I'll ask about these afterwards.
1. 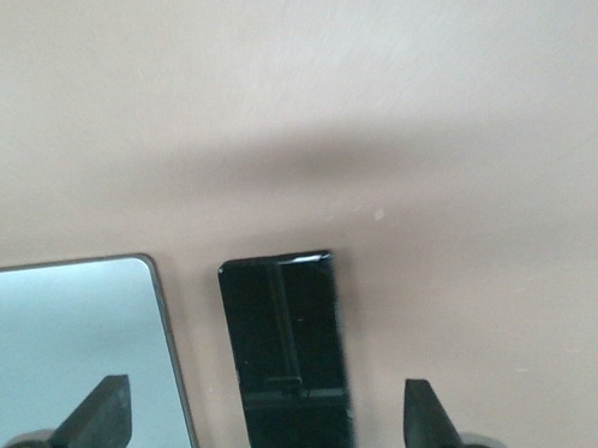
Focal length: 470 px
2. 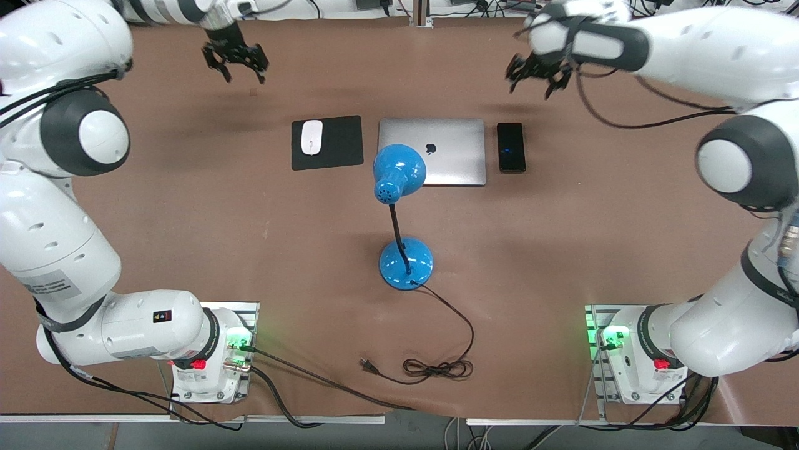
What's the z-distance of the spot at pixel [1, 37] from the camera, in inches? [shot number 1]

Approx. 11 in.

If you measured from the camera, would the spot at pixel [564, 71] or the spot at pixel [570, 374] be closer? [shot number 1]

The spot at pixel [564, 71].

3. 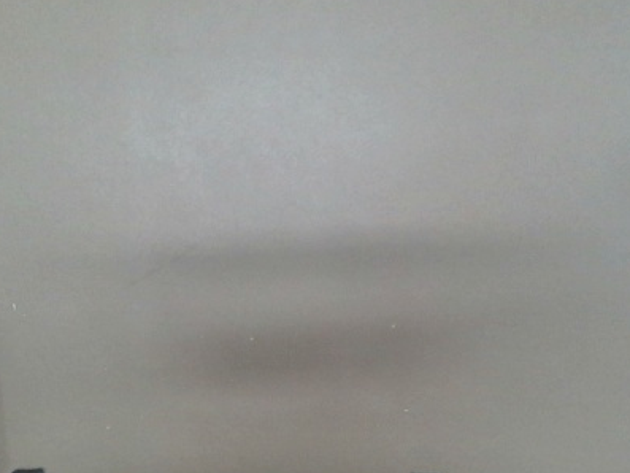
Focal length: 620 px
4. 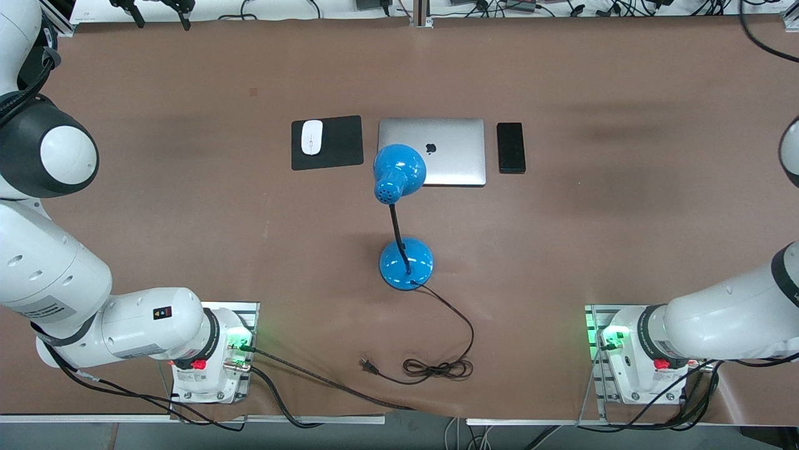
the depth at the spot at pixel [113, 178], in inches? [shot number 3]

Approx. 21 in.

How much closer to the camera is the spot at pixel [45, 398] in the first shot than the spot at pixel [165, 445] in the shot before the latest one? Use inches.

9 in.

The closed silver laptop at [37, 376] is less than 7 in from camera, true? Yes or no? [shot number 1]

No.

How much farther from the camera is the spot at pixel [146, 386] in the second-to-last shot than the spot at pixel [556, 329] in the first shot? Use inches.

10 in.

